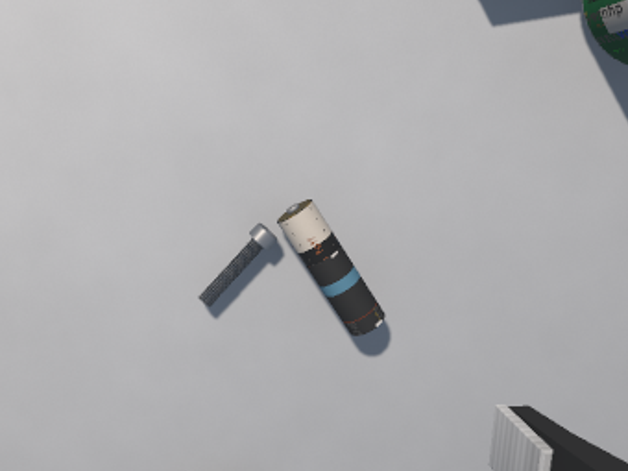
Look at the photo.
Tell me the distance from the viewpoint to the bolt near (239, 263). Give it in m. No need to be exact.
0.20 meters.

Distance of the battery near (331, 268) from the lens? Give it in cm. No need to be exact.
19 centimeters.

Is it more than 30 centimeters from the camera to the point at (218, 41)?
No.

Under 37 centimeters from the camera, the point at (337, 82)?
Yes.

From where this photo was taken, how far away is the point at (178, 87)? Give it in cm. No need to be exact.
19 centimeters.

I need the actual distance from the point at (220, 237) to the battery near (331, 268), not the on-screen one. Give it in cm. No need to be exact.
4 centimeters.

